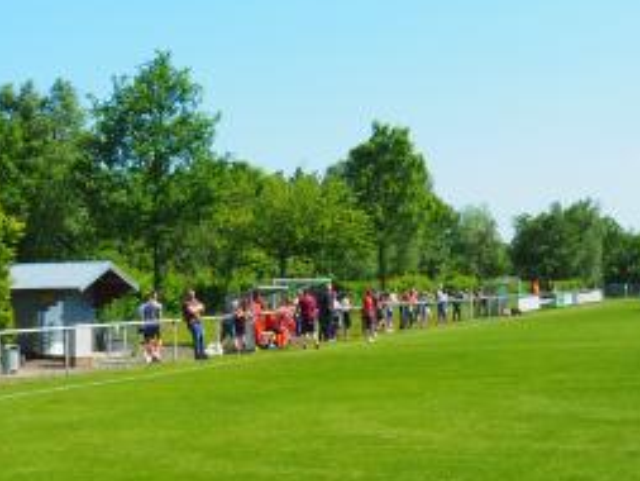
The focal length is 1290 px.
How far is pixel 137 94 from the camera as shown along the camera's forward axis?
203 ft

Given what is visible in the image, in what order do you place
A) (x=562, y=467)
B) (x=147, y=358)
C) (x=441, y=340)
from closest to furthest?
(x=562, y=467) < (x=147, y=358) < (x=441, y=340)

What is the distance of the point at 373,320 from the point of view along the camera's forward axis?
48.1 meters

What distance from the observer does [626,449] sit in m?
12.2

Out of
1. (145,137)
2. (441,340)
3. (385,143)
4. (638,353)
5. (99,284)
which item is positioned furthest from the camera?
(385,143)

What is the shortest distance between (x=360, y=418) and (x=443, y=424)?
1361 millimetres

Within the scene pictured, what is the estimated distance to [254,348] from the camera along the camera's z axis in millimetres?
38785

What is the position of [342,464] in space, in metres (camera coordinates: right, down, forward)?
(0.22, 2.08, 12.04)

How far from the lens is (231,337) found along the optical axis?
39616mm

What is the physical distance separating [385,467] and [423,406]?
224 inches

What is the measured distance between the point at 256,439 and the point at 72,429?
314 centimetres

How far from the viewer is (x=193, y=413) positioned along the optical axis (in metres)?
17.8

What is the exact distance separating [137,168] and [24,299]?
1585 centimetres

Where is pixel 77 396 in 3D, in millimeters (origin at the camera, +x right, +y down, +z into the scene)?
(-4173, 2672, 22431)

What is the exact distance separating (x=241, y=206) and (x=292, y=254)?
886 cm

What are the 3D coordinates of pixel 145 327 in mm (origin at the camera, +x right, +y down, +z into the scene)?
(-4697, 2347, 35002)

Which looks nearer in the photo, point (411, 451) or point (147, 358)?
point (411, 451)

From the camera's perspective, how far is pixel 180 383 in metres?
24.8

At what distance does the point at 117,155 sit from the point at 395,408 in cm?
4719

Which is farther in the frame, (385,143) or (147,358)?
(385,143)

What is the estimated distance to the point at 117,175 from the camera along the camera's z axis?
2461 inches

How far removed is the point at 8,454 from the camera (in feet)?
45.4

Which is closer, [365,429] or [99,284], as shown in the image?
[365,429]
